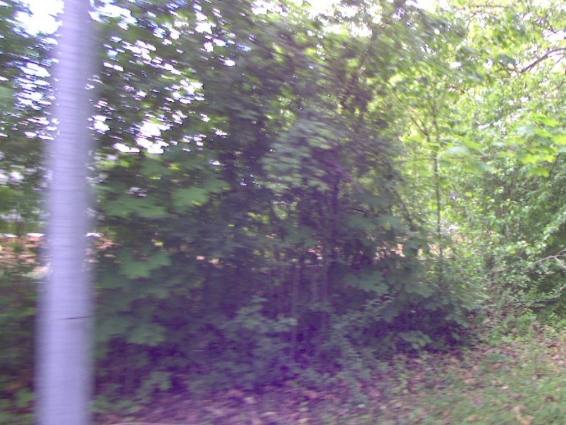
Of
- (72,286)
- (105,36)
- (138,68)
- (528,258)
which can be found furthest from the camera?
(528,258)

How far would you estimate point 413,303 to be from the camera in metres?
6.76

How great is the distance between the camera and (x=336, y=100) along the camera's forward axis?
180 inches

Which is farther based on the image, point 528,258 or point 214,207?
point 528,258

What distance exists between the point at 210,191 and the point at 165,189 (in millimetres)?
565

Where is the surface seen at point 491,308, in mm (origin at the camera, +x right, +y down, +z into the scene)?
(2447, 1083, 6560)

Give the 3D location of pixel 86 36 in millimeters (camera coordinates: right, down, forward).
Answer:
(-587, -502, 1663)

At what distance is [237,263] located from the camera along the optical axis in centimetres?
413

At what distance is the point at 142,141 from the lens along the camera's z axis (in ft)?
12.7

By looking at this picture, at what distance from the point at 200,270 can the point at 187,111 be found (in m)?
1.02

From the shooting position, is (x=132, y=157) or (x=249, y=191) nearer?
(x=132, y=157)

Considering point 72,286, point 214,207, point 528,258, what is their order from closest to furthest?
point 72,286 → point 214,207 → point 528,258

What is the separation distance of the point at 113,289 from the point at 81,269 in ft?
1.14

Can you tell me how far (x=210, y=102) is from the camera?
138 inches

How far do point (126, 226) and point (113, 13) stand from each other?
1868mm

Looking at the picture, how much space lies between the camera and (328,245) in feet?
15.0

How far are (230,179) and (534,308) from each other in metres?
5.13

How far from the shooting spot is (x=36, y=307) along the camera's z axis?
14.6ft

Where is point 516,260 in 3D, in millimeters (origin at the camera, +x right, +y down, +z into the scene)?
(3102, 612, 7436)

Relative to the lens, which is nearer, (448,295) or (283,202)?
(283,202)

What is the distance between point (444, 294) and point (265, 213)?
86.5 inches

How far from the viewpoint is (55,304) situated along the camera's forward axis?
4539mm

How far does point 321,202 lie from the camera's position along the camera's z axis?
4476 millimetres
